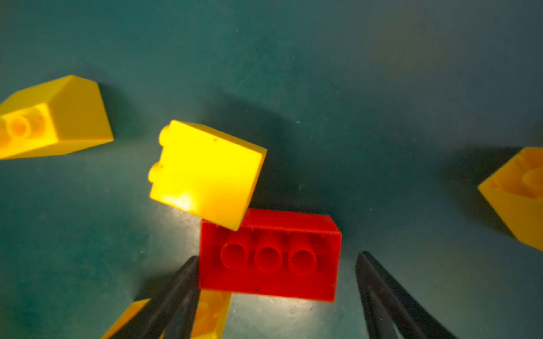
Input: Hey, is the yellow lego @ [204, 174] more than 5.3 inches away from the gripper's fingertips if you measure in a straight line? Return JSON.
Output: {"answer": false}
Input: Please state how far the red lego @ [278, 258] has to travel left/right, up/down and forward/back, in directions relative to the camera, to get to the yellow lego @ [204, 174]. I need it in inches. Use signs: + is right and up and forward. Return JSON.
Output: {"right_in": -1.2, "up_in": 1.4, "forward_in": -0.3}
